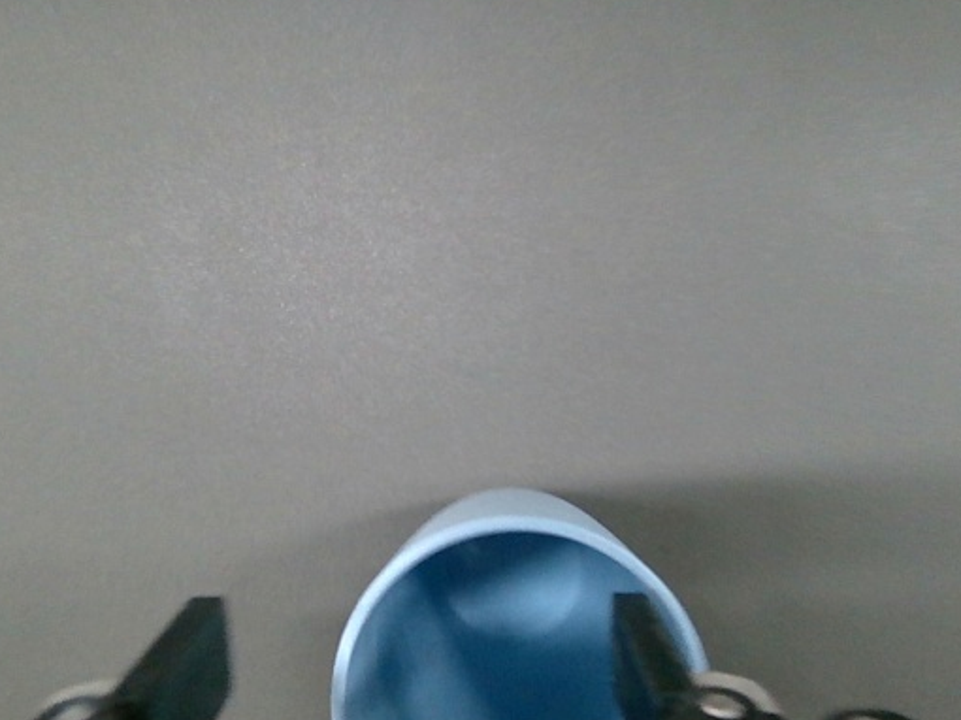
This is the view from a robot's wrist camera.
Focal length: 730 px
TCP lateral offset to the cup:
1.1 cm to the right
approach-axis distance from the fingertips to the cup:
3.3 cm
